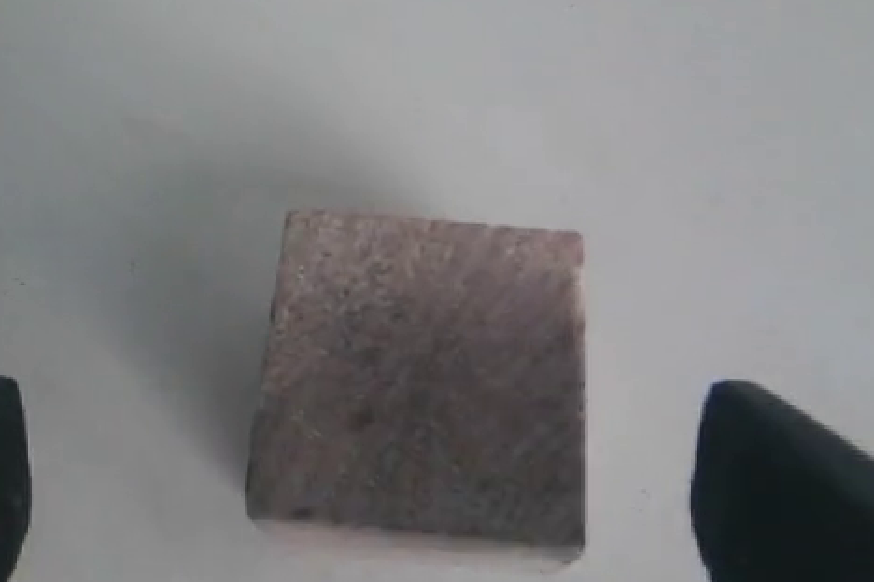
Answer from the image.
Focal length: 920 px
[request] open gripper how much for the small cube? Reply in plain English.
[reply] About 46 mm, judging by the image.
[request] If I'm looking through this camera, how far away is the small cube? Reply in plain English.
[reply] Somewhere near 130 mm.
